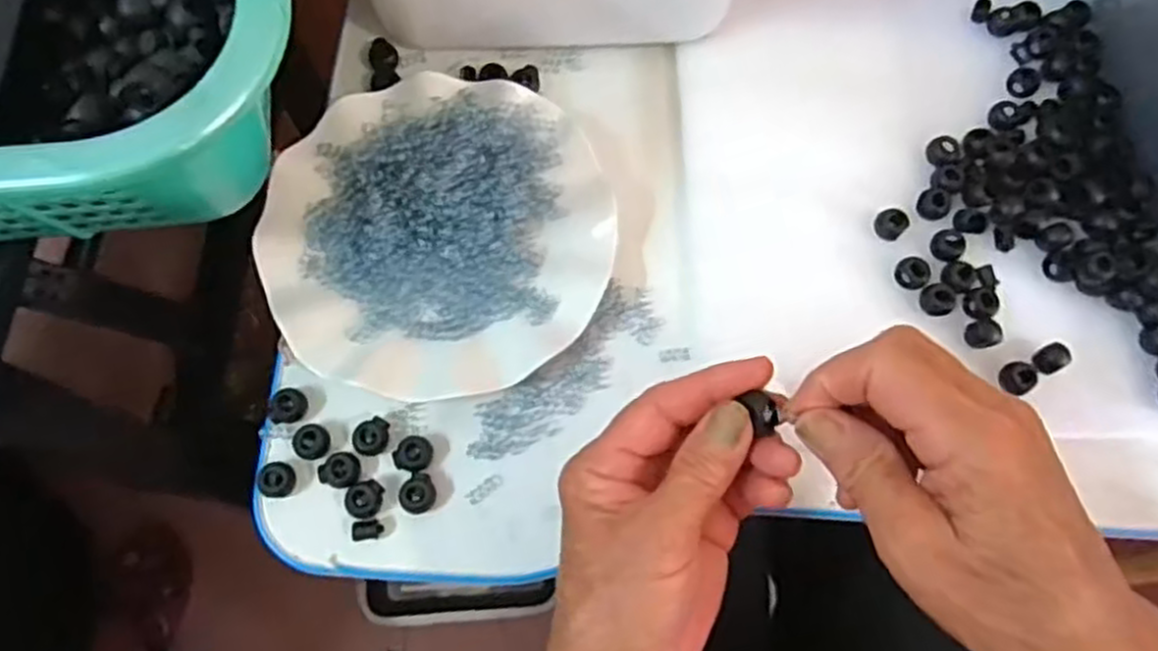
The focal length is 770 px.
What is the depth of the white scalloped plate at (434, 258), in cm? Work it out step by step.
Edges: (252, 239), (618, 239)
True size ≈ 19.5 cm
Apparent size = 618 - 252 = 366 px
Depth = focal length * true size / apparent size = 770 * 19.5 / 366 = 41.0 cm
